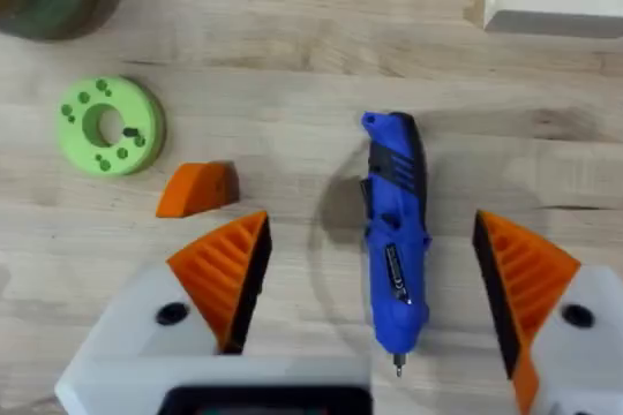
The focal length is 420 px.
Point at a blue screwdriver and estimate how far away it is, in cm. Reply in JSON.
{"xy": [396, 183], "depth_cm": 34.0}
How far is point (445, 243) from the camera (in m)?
0.38
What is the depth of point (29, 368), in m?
0.41
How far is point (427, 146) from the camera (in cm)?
37.3
